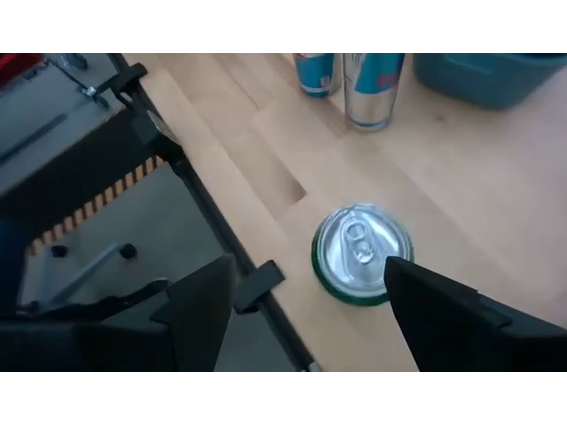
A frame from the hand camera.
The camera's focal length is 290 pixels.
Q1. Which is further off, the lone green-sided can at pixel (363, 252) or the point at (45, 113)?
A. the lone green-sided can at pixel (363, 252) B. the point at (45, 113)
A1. B.

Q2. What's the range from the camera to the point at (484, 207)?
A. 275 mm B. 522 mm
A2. A.

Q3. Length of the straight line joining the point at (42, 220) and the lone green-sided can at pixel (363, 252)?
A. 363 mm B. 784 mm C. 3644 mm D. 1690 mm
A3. D.

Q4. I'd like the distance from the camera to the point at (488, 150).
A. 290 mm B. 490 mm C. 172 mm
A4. A.

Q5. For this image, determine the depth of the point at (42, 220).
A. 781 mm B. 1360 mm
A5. B.

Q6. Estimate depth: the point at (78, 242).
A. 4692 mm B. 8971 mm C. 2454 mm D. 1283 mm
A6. D.

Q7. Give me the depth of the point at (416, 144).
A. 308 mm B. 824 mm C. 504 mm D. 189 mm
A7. A.

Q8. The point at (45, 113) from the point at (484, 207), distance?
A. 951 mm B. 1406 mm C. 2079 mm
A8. C.

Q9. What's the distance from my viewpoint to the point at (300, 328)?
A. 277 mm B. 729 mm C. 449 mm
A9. A.

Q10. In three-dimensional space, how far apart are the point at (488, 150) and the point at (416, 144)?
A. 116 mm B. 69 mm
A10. B.

